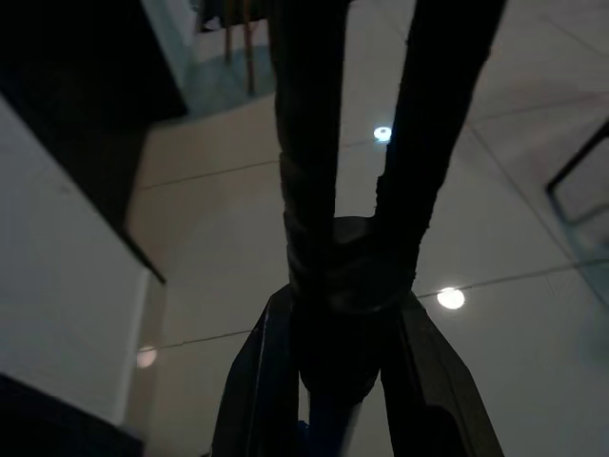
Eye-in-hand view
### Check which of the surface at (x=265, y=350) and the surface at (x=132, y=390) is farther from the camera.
Of the surface at (x=265, y=350) and the surface at (x=132, y=390), the one with the larger depth is the surface at (x=132, y=390).

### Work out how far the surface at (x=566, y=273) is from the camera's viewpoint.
Seen from the camera, the surface at (x=566, y=273) lies at a depth of 0.769 m.

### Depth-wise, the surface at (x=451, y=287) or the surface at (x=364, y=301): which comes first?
Between the surface at (x=451, y=287) and the surface at (x=364, y=301), the one more in the foreground is the surface at (x=364, y=301).

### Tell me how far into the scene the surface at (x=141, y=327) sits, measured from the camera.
Along the camera's viewing axis, the surface at (x=141, y=327) is 0.769 m out.

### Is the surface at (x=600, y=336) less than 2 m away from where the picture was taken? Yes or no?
Yes

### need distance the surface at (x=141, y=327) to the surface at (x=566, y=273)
The surface at (x=141, y=327) and the surface at (x=566, y=273) are 0.878 m apart.

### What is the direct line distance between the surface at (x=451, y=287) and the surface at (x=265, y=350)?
From the surface at (x=451, y=287) to the surface at (x=265, y=350) it is 0.780 m.

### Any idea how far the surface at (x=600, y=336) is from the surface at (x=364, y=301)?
Measured in 3D, the distance from the surface at (x=600, y=336) to the surface at (x=364, y=301) is 0.861 m.

